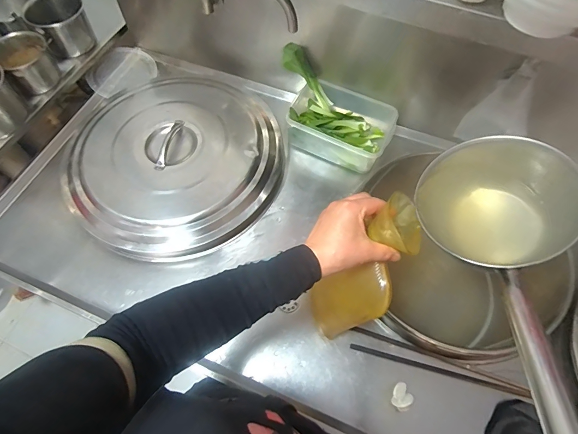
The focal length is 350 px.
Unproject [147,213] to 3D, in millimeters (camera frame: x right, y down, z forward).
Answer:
(-276, -6, 684)

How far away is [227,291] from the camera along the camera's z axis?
0.372m

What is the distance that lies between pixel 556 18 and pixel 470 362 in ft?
1.691

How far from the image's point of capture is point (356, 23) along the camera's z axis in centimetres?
90.7

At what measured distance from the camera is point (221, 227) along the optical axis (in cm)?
67.8

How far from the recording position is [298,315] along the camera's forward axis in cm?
64.4

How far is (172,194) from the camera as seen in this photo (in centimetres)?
69.8

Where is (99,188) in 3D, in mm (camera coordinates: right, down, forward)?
(-383, -58, 704)

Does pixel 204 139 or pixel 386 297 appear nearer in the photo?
pixel 386 297

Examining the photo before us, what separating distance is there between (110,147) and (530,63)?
0.791m

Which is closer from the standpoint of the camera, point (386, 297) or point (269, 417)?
point (269, 417)

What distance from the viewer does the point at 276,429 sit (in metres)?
0.333

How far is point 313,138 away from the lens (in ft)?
2.540

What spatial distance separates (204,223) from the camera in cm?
67.6

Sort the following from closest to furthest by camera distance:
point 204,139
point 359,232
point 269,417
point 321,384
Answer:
point 269,417
point 359,232
point 321,384
point 204,139

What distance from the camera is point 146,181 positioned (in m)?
0.707

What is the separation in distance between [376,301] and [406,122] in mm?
550

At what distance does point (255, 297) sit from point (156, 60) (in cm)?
82.0

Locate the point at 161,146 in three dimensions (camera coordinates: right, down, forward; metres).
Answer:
(-0.267, -0.146, 0.732)

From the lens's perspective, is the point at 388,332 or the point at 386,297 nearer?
the point at 386,297

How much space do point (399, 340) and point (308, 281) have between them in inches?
13.16

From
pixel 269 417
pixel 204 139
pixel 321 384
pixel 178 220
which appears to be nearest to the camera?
pixel 269 417

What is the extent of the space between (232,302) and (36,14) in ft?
2.891
